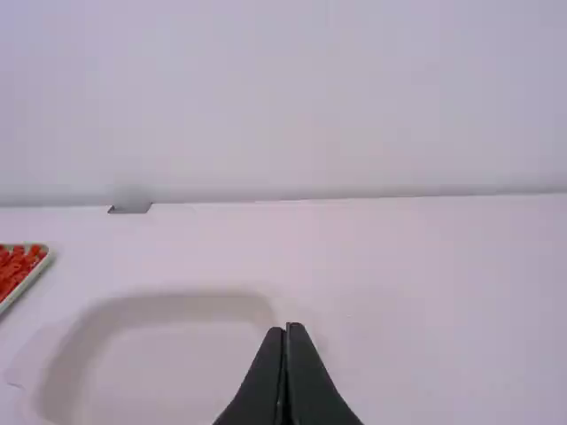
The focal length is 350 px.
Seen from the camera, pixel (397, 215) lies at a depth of 20.9 inches.
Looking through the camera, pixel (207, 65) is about 19.6 inches away.
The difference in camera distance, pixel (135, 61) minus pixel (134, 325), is 5.9 inches.
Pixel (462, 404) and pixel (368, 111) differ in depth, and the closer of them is pixel (462, 404).
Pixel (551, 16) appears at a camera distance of 18.7 inches.
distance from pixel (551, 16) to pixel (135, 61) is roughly 23.0 inches
